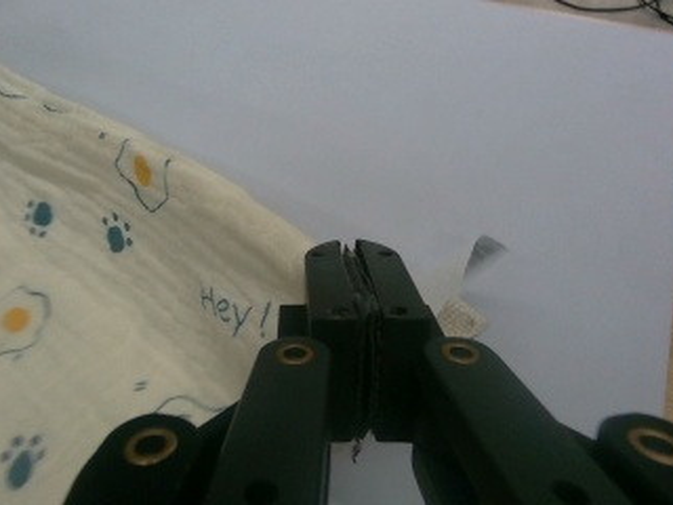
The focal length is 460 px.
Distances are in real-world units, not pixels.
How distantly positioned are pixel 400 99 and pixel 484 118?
4.2cm

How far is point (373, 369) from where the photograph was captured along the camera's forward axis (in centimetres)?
8.2

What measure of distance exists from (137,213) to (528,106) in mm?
191

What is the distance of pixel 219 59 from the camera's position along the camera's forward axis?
259 millimetres

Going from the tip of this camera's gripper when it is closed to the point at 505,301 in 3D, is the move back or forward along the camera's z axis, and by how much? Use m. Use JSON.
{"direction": "forward", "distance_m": 0.058}

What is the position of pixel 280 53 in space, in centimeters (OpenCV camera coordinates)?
(-3.2, -11.4, 26.1)

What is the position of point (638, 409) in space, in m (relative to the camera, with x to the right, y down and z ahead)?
(0.095, 0.050, 0.150)

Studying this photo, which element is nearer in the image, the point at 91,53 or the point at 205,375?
the point at 205,375

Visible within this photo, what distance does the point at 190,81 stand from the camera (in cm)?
24.9

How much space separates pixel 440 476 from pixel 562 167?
7.02 inches

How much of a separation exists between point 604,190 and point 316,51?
165 millimetres

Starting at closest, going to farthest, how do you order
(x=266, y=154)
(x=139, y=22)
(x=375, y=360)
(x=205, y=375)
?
1. (x=375, y=360)
2. (x=205, y=375)
3. (x=266, y=154)
4. (x=139, y=22)

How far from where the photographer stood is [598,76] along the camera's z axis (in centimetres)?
24.3

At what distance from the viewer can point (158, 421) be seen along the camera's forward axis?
5.9 cm

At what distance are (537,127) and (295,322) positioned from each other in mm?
184

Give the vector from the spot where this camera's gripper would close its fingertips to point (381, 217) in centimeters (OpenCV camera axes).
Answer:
(1.7, -2.1, 8.0)

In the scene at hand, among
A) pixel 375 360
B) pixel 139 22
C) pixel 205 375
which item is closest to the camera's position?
pixel 375 360

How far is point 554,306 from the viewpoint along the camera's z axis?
0.17 metres

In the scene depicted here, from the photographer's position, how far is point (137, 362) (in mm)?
160

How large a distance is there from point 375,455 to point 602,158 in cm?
16.4

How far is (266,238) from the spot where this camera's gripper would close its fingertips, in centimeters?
6.1

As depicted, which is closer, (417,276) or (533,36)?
(417,276)

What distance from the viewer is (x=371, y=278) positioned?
0.09 m

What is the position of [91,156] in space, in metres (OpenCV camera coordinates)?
(-0.109, -0.043, 0.196)

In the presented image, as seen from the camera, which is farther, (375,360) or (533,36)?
(533,36)

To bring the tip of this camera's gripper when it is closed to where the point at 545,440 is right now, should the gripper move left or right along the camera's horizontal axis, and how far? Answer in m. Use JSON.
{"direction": "right", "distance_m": 0.023}

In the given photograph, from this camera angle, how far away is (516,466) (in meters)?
0.05
